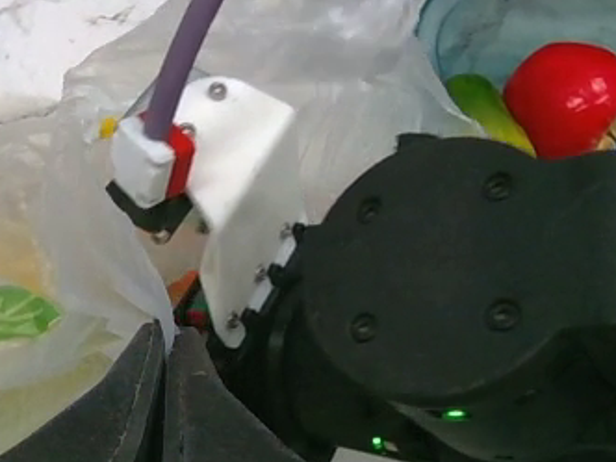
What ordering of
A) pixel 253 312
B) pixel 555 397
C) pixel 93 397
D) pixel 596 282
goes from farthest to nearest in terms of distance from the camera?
pixel 253 312 → pixel 555 397 → pixel 596 282 → pixel 93 397

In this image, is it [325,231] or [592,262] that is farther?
[325,231]

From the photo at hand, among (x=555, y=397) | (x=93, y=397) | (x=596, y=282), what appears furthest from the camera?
(x=555, y=397)

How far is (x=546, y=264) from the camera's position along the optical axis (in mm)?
138

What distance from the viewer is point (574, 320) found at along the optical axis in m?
0.132

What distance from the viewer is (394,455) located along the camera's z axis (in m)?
0.220

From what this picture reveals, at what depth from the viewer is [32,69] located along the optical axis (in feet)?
1.497

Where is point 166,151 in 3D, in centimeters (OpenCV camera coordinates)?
(-3.6, -2.0, 18.3)

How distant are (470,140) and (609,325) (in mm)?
47

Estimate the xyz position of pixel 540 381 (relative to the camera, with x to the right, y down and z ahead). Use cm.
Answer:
(4.4, 2.9, 14.6)

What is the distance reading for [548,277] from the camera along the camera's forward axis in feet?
0.449

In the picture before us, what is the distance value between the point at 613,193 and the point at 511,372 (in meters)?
0.037

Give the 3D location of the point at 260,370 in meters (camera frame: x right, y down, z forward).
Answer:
(-0.015, 0.043, 0.222)

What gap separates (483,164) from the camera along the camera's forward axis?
15.2 centimetres

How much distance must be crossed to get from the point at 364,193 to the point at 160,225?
0.060 m

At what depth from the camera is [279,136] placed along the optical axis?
0.205 metres

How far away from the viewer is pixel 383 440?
218 mm

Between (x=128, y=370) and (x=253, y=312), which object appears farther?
(x=253, y=312)

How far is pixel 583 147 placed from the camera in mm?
472

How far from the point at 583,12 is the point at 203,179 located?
0.497 meters

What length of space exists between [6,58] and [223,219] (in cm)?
33.5

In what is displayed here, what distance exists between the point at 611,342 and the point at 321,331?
0.173ft

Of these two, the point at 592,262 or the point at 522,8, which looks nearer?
the point at 592,262
